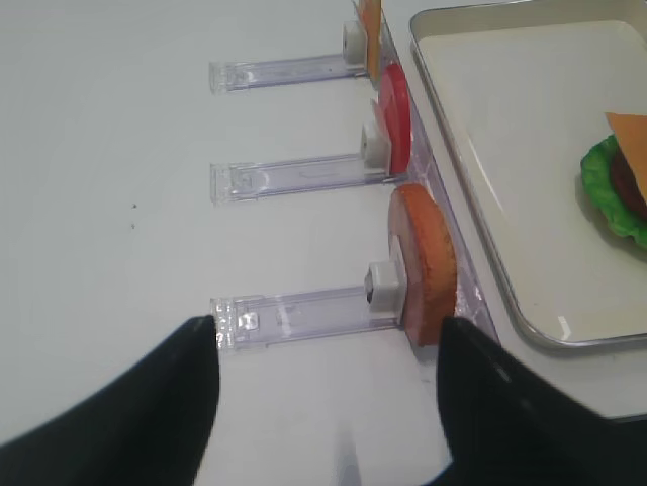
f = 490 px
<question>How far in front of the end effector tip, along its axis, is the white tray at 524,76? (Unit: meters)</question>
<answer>0.381m forward.</answer>
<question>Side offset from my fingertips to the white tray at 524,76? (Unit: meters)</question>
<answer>0.190m to the right, more or less.</answer>
